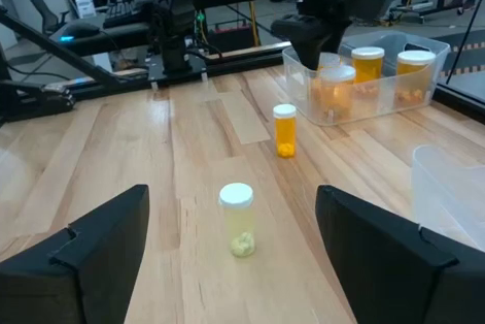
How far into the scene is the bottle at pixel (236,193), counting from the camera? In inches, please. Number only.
10.8

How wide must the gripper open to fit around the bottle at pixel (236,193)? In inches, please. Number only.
0.9

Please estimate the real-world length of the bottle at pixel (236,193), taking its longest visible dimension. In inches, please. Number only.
2.6

